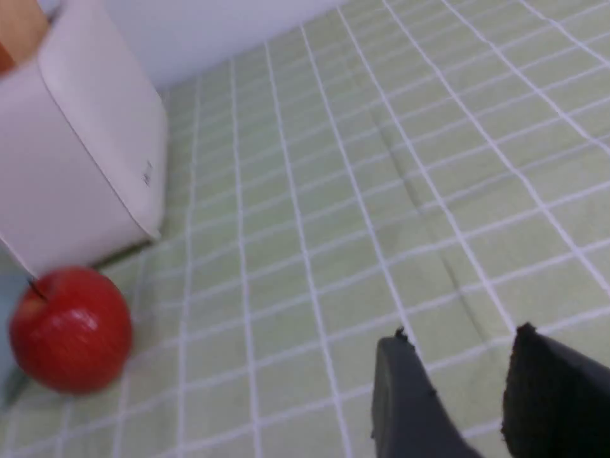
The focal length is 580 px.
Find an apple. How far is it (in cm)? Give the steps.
Location: (71, 323)
Edges: (46, 386), (100, 273)
Span in the image = sqrt((100 - 46)^2 + (386 - 273)^2) = 125 px
Real span: about 8.1 cm
Distance from the camera = focal length * real span / span in the image = 580 * 8.1 / 125 = 37.6 cm
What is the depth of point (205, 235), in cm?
47.4
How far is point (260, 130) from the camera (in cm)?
56.8
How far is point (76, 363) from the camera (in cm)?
36.9
